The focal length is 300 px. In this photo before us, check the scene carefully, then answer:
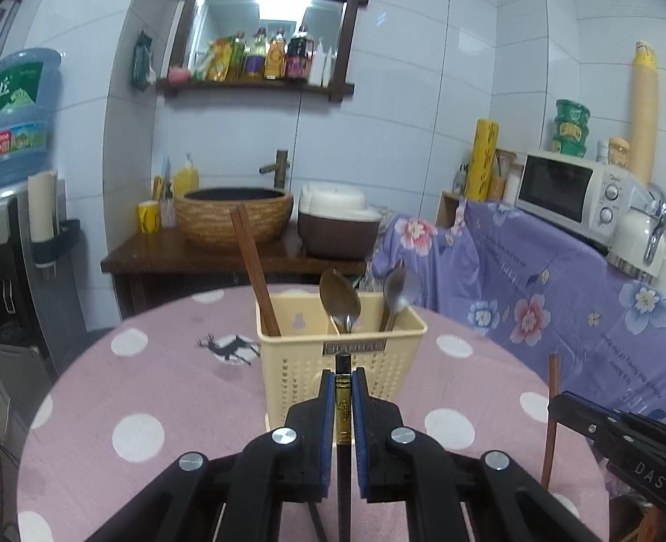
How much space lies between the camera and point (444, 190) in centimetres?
133.0

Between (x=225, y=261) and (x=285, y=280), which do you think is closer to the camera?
(x=225, y=261)

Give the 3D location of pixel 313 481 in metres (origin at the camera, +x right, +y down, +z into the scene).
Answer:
(-0.005, 0.049, 0.058)

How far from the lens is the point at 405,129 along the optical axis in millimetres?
1187

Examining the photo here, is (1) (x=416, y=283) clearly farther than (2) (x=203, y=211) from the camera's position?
No

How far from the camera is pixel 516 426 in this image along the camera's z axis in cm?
32.0

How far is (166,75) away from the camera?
86.8 cm

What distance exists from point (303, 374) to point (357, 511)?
14.7 cm

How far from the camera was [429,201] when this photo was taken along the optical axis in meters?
1.340

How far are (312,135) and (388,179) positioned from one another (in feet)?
1.245

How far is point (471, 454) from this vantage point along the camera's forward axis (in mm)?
280

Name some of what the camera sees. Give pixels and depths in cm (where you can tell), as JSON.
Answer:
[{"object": "rice cooker", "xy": [338, 226], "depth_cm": 77.6}, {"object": "water dispenser", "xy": [13, 127]}, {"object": "woven basin", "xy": [212, 219], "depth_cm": 76.5}, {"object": "gold band", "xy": [343, 413]}, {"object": "microwave", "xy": [569, 196], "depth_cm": 73.2}, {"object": "round pink dotted table", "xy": [155, 388], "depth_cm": 32.4}]

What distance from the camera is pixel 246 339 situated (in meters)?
0.458

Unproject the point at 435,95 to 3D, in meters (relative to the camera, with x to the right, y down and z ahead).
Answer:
(0.445, -0.799, 1.141)

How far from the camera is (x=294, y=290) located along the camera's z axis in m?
0.637

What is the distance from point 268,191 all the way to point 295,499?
1083mm

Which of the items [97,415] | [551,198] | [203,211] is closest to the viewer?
[97,415]

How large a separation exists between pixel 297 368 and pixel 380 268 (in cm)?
66.4
